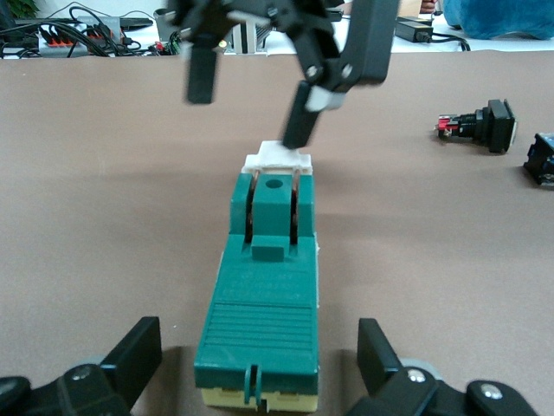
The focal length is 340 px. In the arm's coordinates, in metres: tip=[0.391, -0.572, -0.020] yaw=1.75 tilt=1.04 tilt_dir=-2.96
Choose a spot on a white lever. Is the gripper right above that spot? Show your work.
White lever: at (279, 158)
Going straight down, the gripper lands at: (258, 338)
Offset right in the image ~ 0.011 m
Offset up in the image ~ 0.080 m
Image right, in the arm's axes = (cos(yaw), sin(yaw)) = (cos(1.75), sin(1.75)) = (-0.178, 0.984)
Image up, in the arm's axes = (-sin(yaw), cos(yaw)) = (-0.984, -0.178)
Move = offset right * image right + offset up * image up = 0.011 * (-0.178, 0.984) + 0.080 * (-0.984, -0.178) = (-0.081, -0.003) m
New position = tip + move = (0.391, -0.572) + (-0.081, -0.003) = (0.310, -0.575) m
Length of the move = sqrt((-0.081)**2 + (-0.003)**2) = 0.081 m
Lined up (within 0.02 m)? 0.081 >= 0.02, so no
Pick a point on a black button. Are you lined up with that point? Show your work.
Black button: at (480, 126)
Going straight down, the gripper lands at: (258, 338)
Offset right in the image ~ 0.197 m
Offset up in the image ~ 0.198 m
Image right, in the arm's axes = (cos(yaw), sin(yaw)) = (cos(1.75), sin(1.75)) = (-0.178, 0.984)
Image up, in the arm's axes = (-sin(yaw), cos(yaw)) = (-0.984, -0.178)
Move = offset right * image right + offset up * image up = 0.197 * (-0.178, 0.984) + 0.198 * (-0.984, -0.178) = (-0.230, 0.159) m
New position = tip + move = (0.391, -0.572) + (-0.230, 0.159) = (0.161, -0.413) m
Length of the move = sqrt((-0.230)**2 + 0.159**2) = 0.280 m
Lined up (within 0.02 m)? 0.280 >= 0.02, so no
